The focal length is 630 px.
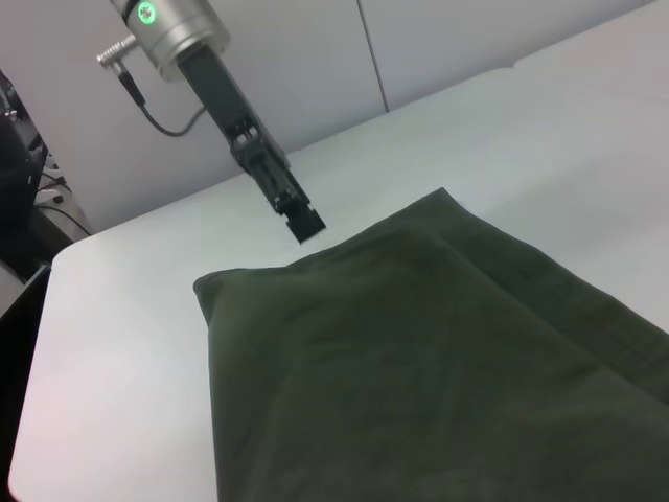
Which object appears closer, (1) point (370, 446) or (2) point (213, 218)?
(1) point (370, 446)

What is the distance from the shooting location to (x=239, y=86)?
2.507 ft

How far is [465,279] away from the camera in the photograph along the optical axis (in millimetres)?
418

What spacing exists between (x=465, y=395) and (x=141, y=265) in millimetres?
401

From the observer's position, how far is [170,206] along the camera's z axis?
2.484 feet

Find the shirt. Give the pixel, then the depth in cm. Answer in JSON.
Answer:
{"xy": [439, 357], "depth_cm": 36.4}

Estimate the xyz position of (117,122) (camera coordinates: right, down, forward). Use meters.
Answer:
(-0.258, -0.151, 0.739)

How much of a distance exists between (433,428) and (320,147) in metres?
0.51

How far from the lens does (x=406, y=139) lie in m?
0.70

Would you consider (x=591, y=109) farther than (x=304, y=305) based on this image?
Yes

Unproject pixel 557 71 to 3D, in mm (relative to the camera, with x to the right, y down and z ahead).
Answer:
(252, -210, 741)

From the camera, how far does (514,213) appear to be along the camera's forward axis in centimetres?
48.6

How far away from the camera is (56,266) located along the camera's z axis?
693mm

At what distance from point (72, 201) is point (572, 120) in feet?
1.86

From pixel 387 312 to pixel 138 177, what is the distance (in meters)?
0.47

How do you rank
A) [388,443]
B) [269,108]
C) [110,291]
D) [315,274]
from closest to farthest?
[388,443], [315,274], [110,291], [269,108]

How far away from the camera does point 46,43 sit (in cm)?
68.4

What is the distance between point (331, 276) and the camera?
0.46m
